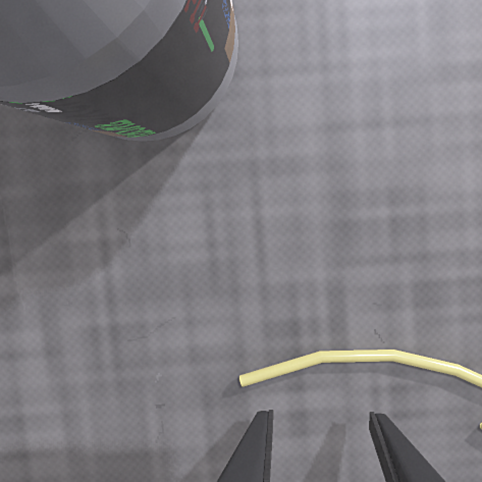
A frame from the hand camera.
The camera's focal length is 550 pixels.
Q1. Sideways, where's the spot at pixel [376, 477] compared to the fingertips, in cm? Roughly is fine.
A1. 2 centimeters to the right.

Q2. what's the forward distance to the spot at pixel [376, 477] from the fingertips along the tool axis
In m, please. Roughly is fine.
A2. About 0.03 meters.

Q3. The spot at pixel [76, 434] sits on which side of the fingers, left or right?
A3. Left.

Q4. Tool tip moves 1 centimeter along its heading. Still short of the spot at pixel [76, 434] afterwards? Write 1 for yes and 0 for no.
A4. 1

